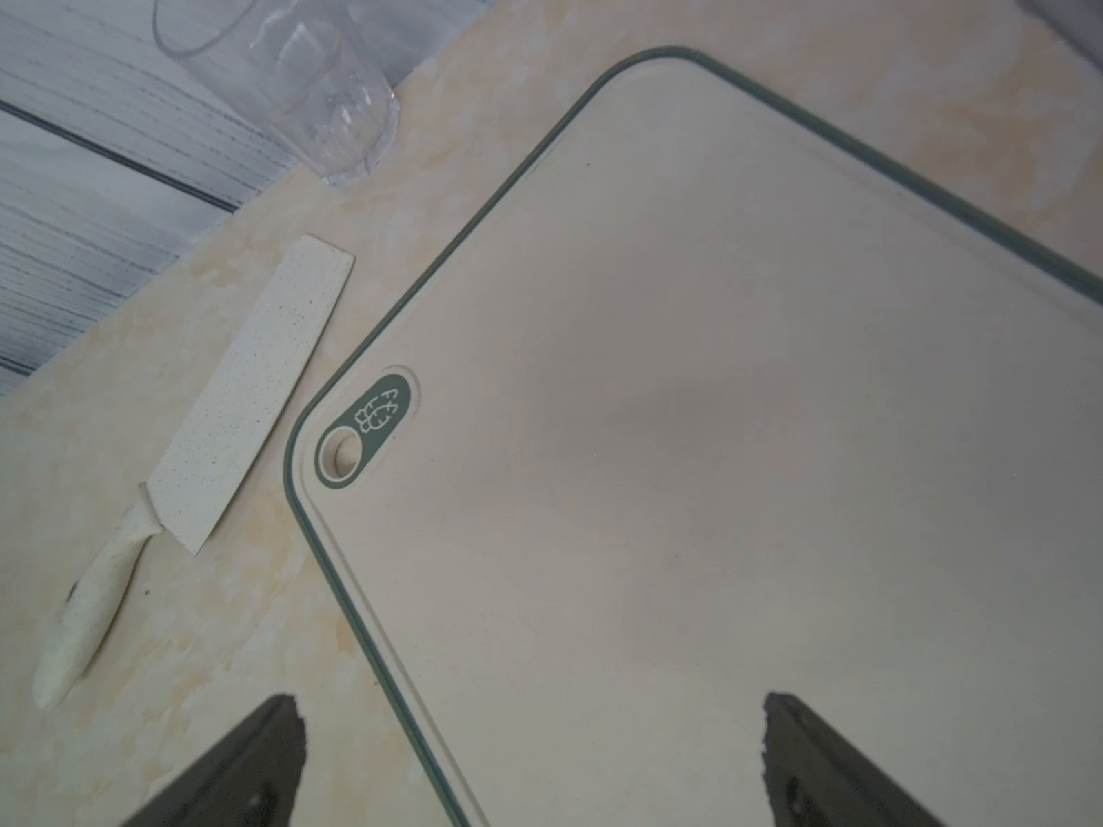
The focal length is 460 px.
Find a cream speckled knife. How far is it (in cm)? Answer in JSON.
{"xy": [194, 484], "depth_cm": 28.2}
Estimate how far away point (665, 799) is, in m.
0.16
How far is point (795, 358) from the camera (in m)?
0.18
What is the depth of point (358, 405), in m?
0.25
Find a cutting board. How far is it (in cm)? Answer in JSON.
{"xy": [745, 432], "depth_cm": 18.1}
